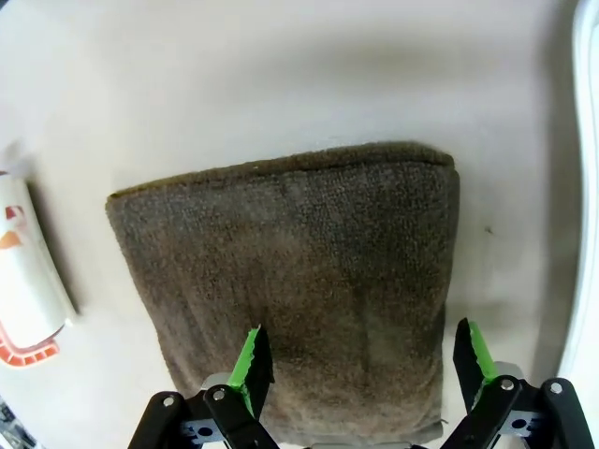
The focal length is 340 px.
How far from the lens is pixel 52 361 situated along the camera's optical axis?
25.1 cm

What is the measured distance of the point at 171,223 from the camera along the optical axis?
0.481 feet

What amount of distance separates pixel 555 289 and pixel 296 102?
13.9cm

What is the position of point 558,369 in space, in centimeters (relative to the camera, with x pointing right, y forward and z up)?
(14.0, 13.2, -7.1)

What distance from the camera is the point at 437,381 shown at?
0.15 m

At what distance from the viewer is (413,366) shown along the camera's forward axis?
142mm

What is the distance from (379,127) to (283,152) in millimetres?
39

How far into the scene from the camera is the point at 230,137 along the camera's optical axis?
135mm

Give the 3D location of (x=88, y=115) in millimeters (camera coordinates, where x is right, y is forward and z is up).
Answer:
(-108, 149, 62)

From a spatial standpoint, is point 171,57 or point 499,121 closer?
point 499,121

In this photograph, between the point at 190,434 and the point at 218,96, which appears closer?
the point at 190,434

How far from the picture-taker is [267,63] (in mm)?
121

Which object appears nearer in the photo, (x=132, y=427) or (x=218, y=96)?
(x=218, y=96)

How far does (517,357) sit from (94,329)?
26.2cm

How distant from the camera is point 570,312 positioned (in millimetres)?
122

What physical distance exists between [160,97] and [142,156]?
3.0 cm

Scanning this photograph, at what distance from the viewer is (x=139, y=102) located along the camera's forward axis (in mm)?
139

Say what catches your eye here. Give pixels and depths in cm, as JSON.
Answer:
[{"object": "cloth", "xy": [290, 270], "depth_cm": 14.0}]
